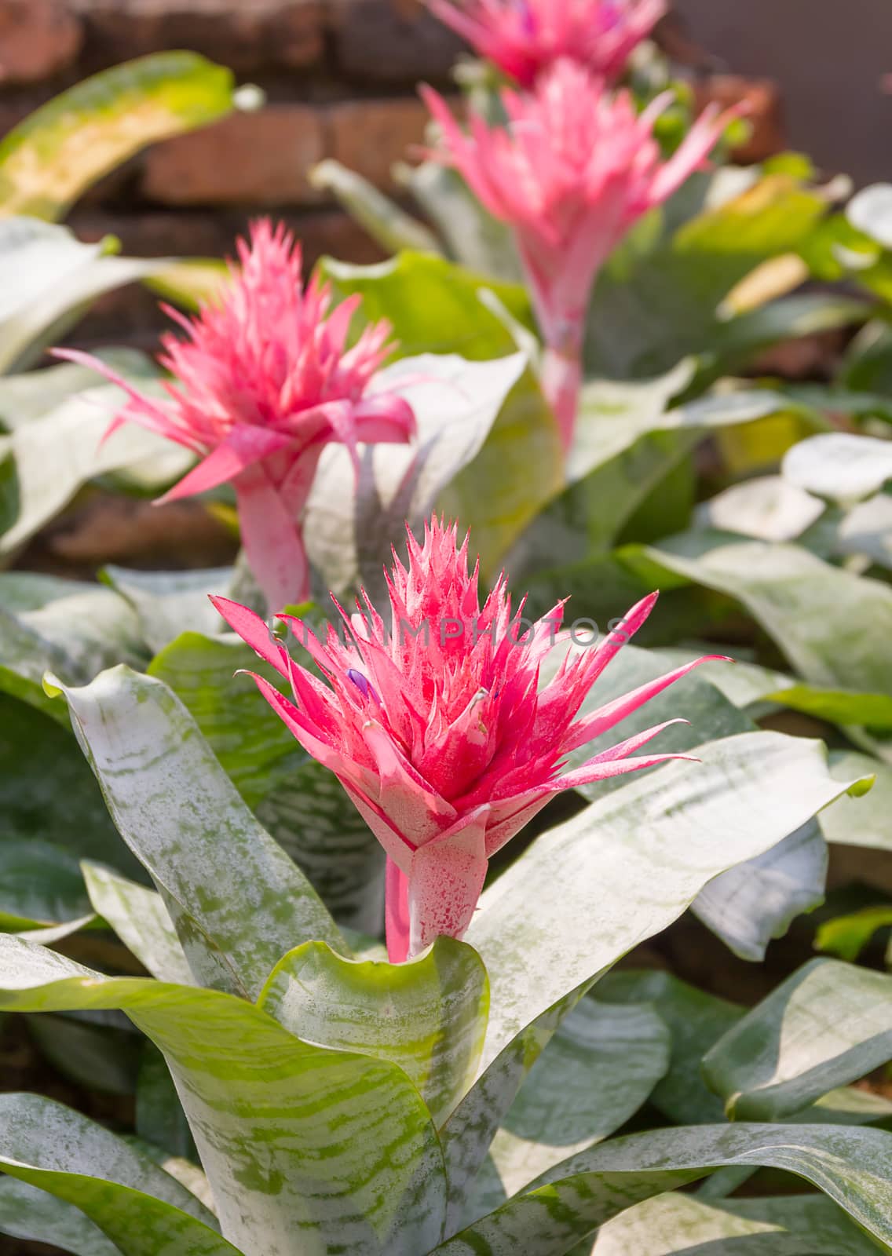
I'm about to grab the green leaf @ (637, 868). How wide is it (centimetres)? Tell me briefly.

5.9 centimeters wide.

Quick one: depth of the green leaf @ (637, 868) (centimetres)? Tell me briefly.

Close to 77.7 centimeters.

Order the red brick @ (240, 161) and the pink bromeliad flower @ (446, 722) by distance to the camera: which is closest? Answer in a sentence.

The pink bromeliad flower is closer to the camera.

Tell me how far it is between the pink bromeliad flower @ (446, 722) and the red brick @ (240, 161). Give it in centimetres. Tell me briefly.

Looks like 116.6 centimeters.

